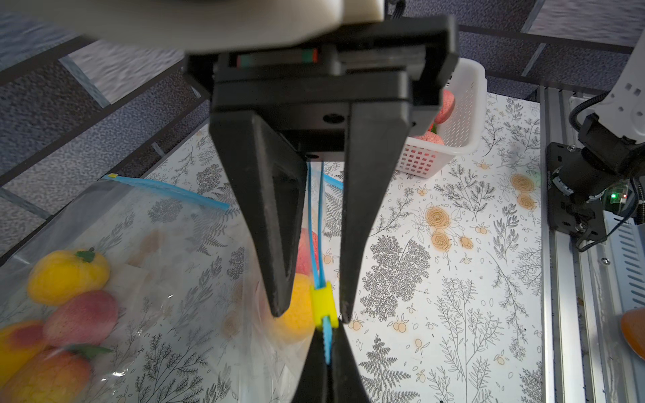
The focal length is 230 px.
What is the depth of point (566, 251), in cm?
34.1
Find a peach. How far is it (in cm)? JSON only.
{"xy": [81, 322], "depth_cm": 26.9}
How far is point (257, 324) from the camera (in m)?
0.308
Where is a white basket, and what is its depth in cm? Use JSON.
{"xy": [424, 158], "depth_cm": 36.9}
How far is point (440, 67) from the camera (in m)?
0.072
